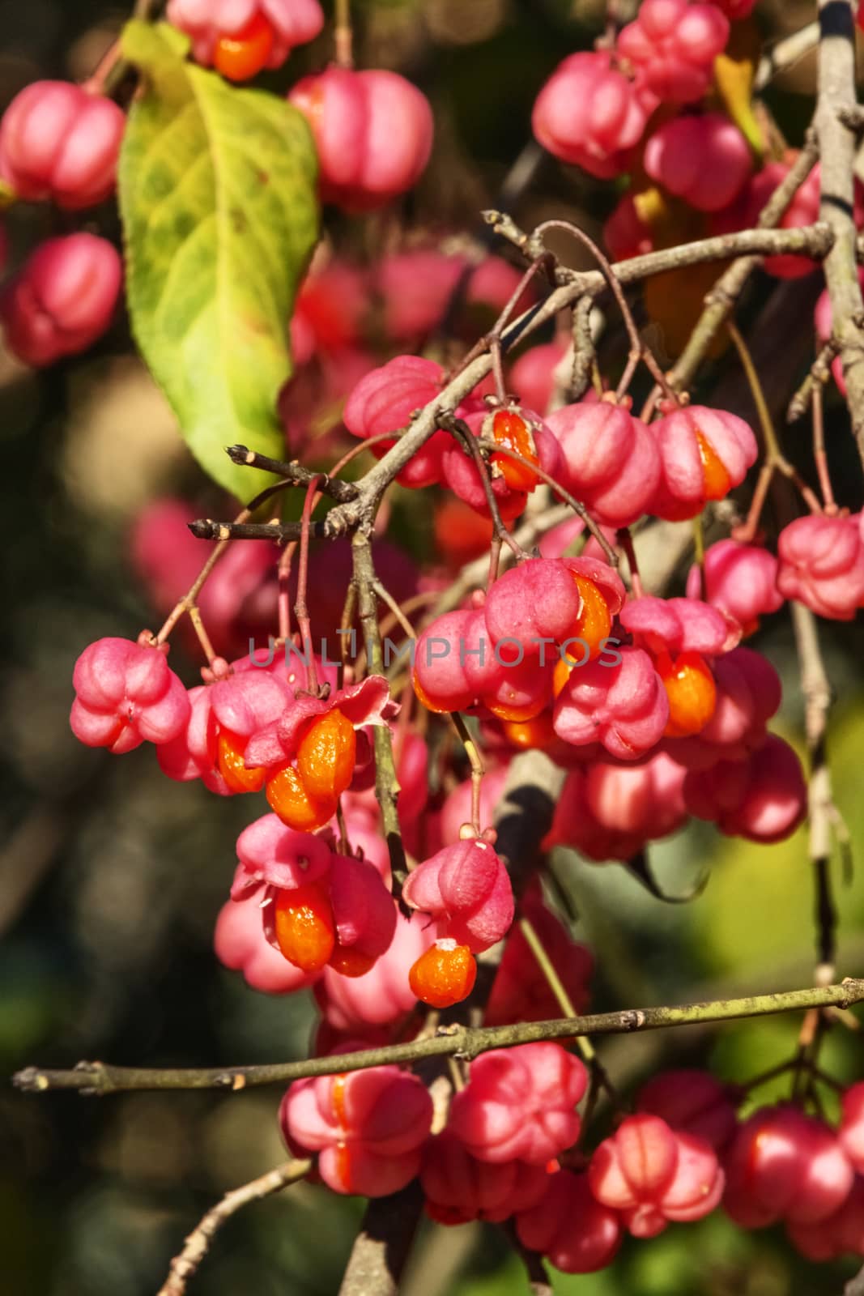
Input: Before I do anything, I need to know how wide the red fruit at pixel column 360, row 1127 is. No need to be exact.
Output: 13 mm
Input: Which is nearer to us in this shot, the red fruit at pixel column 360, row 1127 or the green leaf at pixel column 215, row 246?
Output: the red fruit
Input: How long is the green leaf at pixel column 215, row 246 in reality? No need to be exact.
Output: 47 mm
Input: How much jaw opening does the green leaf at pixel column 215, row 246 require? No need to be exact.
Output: 19 mm
